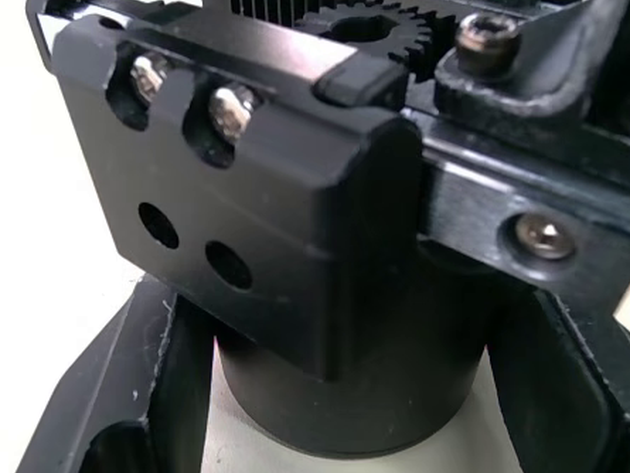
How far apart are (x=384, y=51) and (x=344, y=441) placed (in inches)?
2.13

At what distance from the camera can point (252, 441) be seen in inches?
3.63

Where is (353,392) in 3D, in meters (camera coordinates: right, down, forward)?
(0.005, 0.020, 0.072)

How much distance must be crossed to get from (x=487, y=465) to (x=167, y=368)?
55 millimetres

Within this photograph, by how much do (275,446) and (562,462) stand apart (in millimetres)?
44

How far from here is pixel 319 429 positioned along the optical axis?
3.09 inches

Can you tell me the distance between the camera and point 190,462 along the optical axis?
0.07m

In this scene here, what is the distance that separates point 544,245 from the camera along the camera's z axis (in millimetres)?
50

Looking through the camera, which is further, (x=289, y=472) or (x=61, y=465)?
(x=289, y=472)

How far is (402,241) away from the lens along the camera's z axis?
0.05 m

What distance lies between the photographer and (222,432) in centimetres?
9.3

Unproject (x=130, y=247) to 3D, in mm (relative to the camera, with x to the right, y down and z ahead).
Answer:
(-21, 1, 63)

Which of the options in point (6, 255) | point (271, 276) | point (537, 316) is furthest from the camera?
point (6, 255)

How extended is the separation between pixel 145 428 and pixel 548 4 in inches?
2.63

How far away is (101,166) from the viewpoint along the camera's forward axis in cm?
5.8

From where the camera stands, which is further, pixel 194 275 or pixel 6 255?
pixel 6 255

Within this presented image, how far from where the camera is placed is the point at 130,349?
63 mm

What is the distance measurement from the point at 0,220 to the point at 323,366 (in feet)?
0.35

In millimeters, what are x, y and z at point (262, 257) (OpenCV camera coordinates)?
(-5, 2, 51)

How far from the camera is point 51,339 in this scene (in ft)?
0.34

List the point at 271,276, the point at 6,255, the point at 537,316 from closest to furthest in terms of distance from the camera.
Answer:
the point at 271,276 → the point at 537,316 → the point at 6,255

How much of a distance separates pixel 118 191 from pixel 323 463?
5.6 cm
